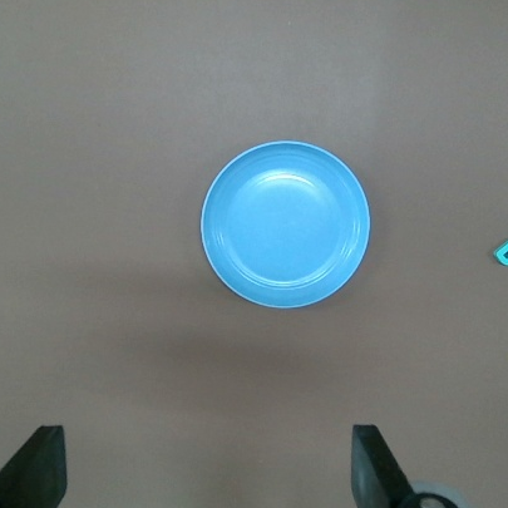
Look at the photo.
**Question:** Do you need to move left to be aligned with the blue plate near column 285, row 216? Answer yes or no.
**Answer:** no

**Question:** Am I supposed to move up or down in my camera frame to point at the blue plate near column 285, row 216?
**Answer:** up

**Question:** Advance the TCP 30 inches along its approach direction: would it remain short of the blue plate near column 285, row 216? Answer yes or no.
**Answer:** no

